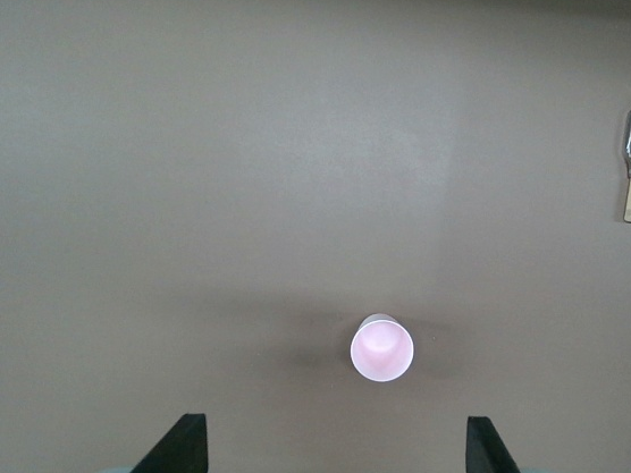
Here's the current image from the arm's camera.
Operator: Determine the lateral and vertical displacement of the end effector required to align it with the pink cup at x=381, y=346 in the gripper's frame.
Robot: Right 3.0 centimeters, then down 8.9 centimeters.
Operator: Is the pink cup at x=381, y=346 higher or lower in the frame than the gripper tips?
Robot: Higher.
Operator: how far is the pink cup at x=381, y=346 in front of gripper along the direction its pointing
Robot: 41.5 centimeters.
